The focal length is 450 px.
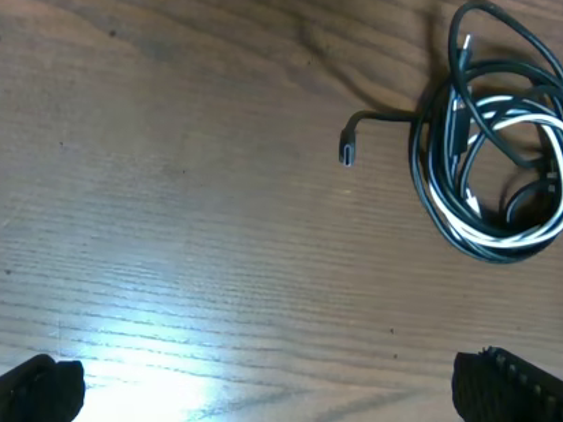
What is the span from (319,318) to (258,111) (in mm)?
130

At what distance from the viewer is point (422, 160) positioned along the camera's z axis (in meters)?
0.278

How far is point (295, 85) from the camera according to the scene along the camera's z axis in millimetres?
253

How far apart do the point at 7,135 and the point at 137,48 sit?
0.079 metres

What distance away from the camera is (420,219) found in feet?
0.932

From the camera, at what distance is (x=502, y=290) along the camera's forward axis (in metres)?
0.307

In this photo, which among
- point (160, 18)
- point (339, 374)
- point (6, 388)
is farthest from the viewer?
point (339, 374)

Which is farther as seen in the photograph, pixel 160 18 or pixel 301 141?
pixel 301 141

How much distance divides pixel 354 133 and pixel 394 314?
4.69 inches

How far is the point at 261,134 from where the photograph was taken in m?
0.252

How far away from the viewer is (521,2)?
0.933 ft

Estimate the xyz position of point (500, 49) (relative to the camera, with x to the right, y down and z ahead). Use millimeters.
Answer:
(138, -102, 284)

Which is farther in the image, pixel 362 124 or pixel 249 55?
pixel 362 124

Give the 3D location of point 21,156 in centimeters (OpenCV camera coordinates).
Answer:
(-13.2, -2.8, 22.1)

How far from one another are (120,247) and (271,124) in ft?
0.352

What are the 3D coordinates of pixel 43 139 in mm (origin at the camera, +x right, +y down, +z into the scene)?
(-121, -36, 223)

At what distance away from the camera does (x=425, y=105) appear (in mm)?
272

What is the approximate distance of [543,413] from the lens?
0.229ft

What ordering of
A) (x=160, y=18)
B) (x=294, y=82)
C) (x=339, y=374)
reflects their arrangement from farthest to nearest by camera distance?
1. (x=339, y=374)
2. (x=294, y=82)
3. (x=160, y=18)

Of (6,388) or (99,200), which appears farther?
(99,200)

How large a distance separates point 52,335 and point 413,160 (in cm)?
23.0

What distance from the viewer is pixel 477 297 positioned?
0.993 feet

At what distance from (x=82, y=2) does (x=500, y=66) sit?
23.7cm
